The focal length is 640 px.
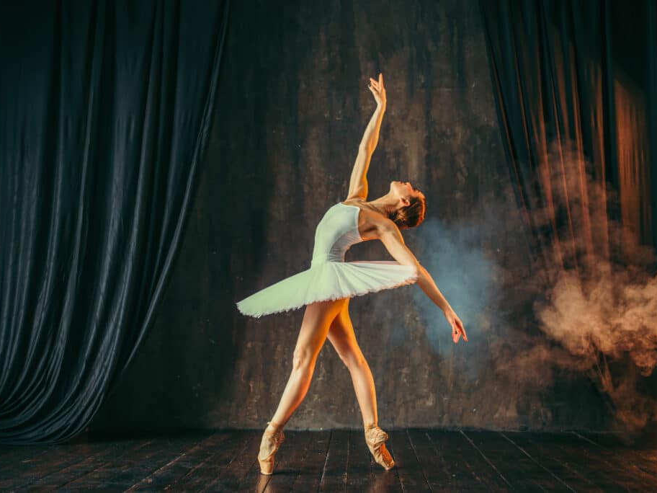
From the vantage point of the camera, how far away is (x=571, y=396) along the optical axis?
3897 millimetres

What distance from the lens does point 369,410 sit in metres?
2.86

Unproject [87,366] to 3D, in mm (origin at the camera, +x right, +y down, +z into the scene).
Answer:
(-1376, 685, 3666)

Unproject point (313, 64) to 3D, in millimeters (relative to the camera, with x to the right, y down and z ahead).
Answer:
(-101, -1186, 4169)

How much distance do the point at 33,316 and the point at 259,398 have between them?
1.42 m

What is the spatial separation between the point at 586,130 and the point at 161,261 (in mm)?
2635

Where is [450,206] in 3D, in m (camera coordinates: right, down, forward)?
(0.78, -0.25, 4.05)

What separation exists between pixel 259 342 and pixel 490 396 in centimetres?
148

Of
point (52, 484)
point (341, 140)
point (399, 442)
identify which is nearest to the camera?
point (52, 484)

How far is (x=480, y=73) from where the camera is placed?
162 inches

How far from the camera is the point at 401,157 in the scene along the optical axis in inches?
161

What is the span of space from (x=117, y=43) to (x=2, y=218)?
49.0 inches

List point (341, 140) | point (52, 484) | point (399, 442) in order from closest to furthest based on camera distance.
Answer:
1. point (52, 484)
2. point (399, 442)
3. point (341, 140)

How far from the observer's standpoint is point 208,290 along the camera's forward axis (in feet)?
13.4

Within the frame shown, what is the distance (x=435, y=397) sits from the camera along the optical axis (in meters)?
3.95

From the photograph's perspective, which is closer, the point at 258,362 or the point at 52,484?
the point at 52,484

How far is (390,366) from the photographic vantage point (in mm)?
3986

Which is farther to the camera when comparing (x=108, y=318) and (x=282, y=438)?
(x=108, y=318)

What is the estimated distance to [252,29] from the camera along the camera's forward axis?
4.20 m

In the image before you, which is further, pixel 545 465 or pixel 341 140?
pixel 341 140

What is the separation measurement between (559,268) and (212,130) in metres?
2.24

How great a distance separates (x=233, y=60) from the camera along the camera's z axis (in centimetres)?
419

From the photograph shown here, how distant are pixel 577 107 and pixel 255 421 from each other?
2735 mm
